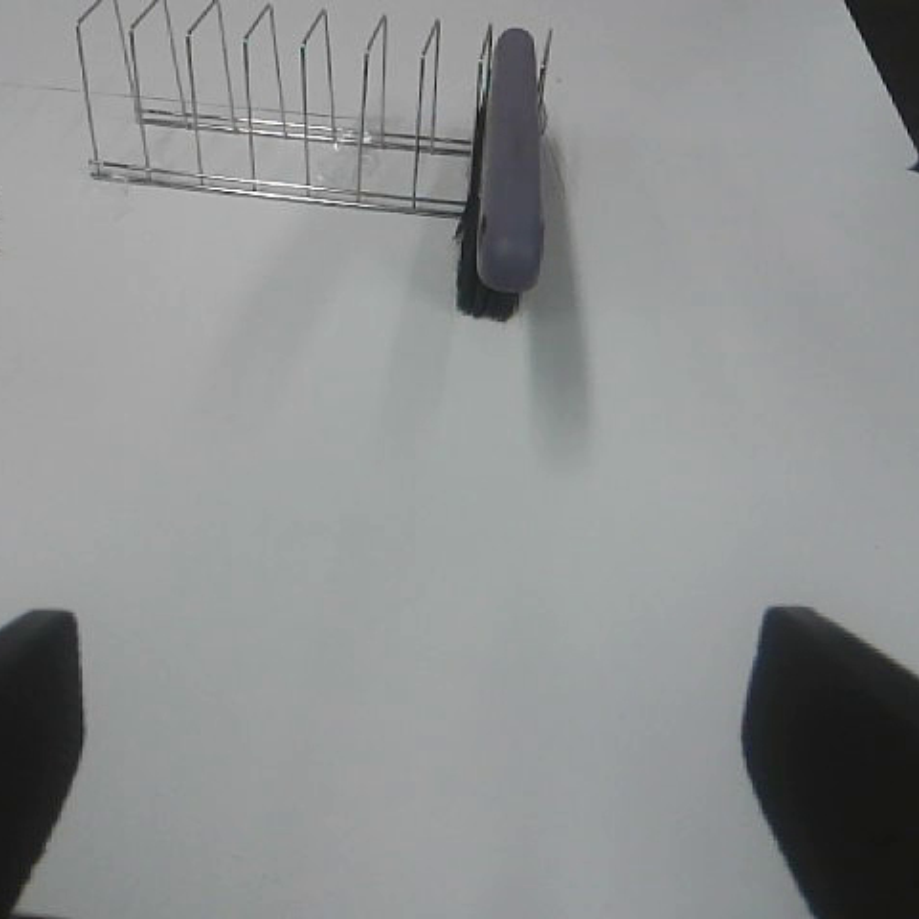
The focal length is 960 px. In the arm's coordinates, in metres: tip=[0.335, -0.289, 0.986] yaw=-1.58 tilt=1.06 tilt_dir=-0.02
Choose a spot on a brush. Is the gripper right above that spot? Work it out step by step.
Brush: pixel (502, 215)
Spot straight below the gripper: below the picture
Offset right in the picture ≈ 0.046 m
Offset up in the picture ≈ 0.274 m
Picture right, in the arm's axes = (cos(yaw), sin(yaw)) = (cos(-1.58), sin(-1.58)) = (-0.009, -1.000)
Picture up, in the arm's axes = (-sin(yaw), cos(yaw)) = (1.000, -0.009)
Move = offset right × picture right + offset up × picture up = 0.046 × (-0.009, -1.000) + 0.274 × (1.000, -0.009) = (0.274, -0.048) m
Goal = tip + move = (0.335, -0.289) + (0.274, -0.048) = (0.609, -0.337) m
Distance to move = √(0.274² + (-0.048)²) = 0.278 m
Lined up (within 0.02 m)? 0.278 ≥ 0.02, so no
